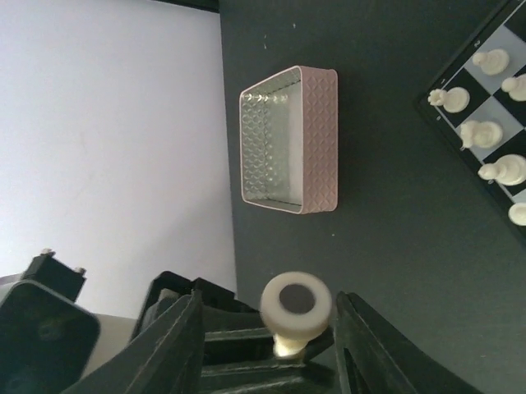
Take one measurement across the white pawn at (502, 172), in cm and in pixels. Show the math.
Physical span ≈ 1.7 cm
Endpoints: (502, 157), (502, 183)
Span in the image = 183 - 157 = 26 px
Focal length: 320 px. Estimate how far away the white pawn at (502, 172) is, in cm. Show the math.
Distance = focal length * physical span / span in the image = 320 * 1.7 / 26 = 20.9 cm
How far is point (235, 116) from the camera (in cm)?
65.0
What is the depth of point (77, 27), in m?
0.62
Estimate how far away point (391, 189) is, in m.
0.32
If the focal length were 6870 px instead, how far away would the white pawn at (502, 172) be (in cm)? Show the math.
Distance = focal length * physical span / span in the image = 6870 * 1.7 / 26 = 449.2 cm
